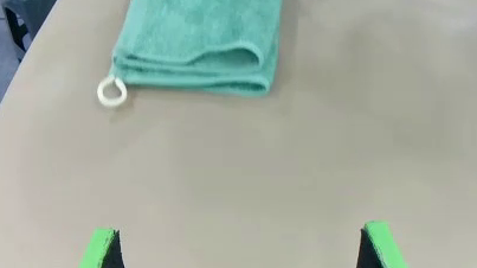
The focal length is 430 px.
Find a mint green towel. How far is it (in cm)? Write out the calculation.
Pixel: (198, 33)
Opposite edges: (126, 17), (278, 32)
Size in the image = √((278 − 126)² + (32 − 17)²) = 153 px
Actual size ≈ 16.0 cm
Distance from the camera = focal length × actual size / size in the image = 430 × 16.0 / 153 = 45.0 cm
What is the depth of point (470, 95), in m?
0.431
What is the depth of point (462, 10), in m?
0.516
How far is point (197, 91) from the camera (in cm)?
41.7
